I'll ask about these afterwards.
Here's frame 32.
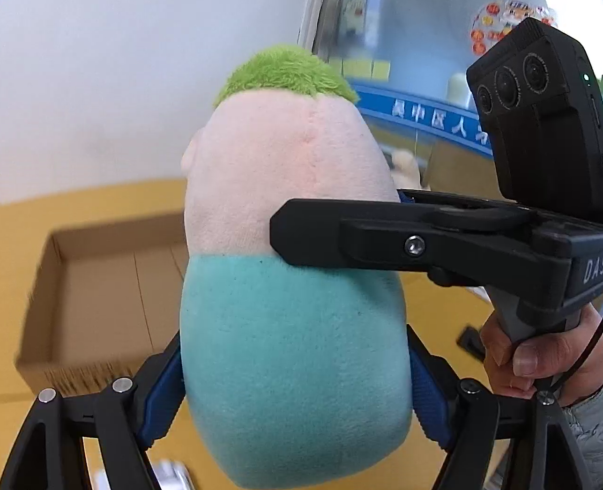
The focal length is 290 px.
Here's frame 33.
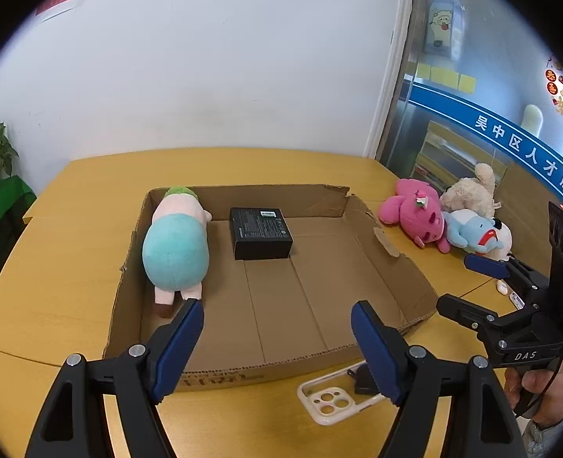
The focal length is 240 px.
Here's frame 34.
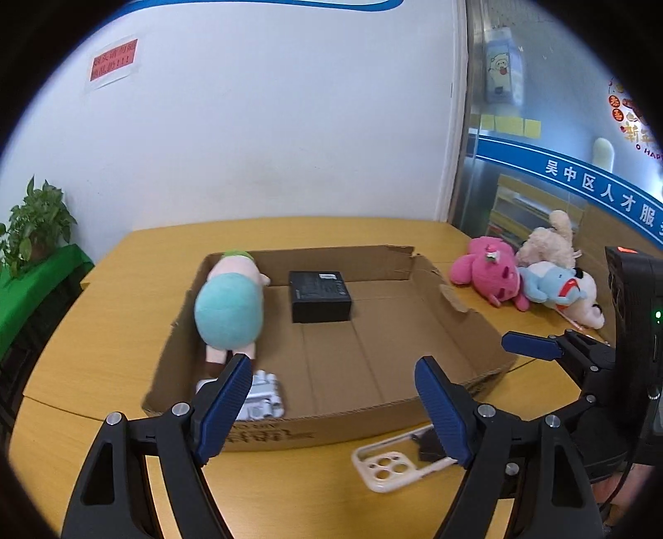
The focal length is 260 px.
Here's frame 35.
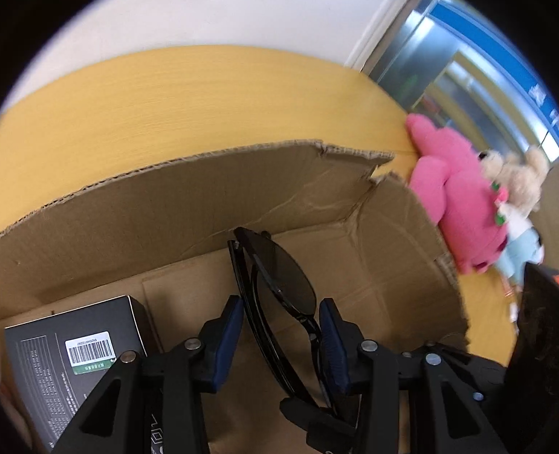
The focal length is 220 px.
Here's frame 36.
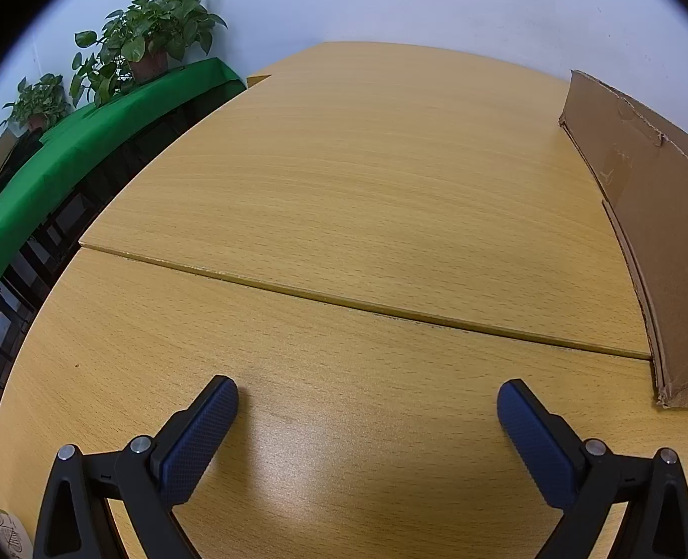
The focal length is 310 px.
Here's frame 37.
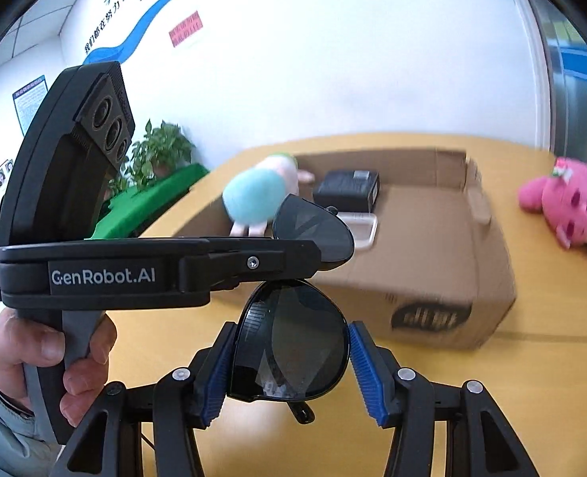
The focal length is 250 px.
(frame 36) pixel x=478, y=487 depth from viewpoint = 3.3 inches
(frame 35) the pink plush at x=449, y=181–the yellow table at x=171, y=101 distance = 14.2 inches
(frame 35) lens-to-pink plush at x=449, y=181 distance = 8.8 inches
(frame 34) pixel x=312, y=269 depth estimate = 19.6 inches
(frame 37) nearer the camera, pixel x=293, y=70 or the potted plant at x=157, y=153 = pixel x=293, y=70
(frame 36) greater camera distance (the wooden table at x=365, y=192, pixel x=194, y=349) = the wooden table at x=365, y=192
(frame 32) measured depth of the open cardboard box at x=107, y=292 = 16.1 inches
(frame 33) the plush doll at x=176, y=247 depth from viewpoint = 10.4 inches
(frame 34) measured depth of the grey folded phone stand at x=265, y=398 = 10.3 inches
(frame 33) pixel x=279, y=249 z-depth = 15.8 inches
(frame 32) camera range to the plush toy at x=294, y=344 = 3.3 inches
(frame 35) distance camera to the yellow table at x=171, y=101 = 8.8 inches
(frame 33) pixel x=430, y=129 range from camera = 30.7 inches
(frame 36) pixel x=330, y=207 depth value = 7.0 inches
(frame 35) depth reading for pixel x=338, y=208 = 6.8 inches
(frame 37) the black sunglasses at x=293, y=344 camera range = 4.0 inches
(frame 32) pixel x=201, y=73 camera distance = 32.0 inches
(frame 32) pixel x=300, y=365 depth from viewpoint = 3.2 inches
